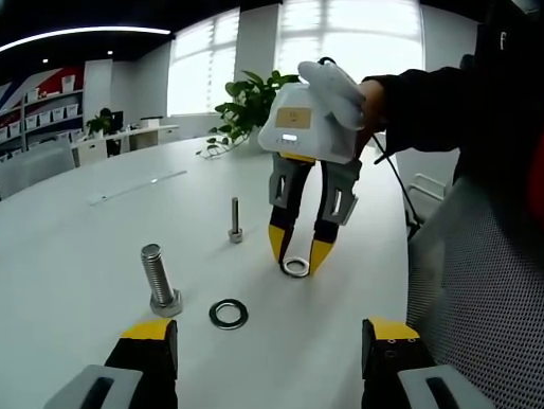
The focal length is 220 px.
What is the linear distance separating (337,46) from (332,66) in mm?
2759

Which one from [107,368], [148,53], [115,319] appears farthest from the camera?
[148,53]

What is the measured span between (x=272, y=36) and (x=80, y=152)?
286.3 centimetres

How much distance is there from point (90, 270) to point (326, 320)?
282 mm

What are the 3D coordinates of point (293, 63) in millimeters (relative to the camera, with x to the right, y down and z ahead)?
(289, -1801, 2429)

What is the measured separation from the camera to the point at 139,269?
0.730ft

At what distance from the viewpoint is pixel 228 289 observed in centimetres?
21.4

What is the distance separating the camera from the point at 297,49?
233.6cm

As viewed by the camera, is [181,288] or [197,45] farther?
[197,45]

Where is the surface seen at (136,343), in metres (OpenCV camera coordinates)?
(-0.055, 0.055, 0.065)

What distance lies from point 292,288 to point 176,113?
444.0 cm

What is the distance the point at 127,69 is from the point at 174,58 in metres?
1.96

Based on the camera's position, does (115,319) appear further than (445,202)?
No

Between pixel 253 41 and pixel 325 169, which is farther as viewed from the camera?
pixel 253 41

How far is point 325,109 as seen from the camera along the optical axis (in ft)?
0.45

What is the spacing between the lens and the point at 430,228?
29.2cm

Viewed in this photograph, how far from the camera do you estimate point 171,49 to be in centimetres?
343.8

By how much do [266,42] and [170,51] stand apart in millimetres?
2381

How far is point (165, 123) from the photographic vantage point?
12.661 feet

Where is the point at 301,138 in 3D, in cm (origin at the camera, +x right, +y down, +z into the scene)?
(1.9, -4.4, 14.4)

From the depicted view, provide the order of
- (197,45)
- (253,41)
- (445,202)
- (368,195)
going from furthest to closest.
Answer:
1. (197,45)
2. (253,41)
3. (368,195)
4. (445,202)

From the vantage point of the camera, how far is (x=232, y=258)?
26.4cm

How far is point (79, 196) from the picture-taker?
0.42 metres
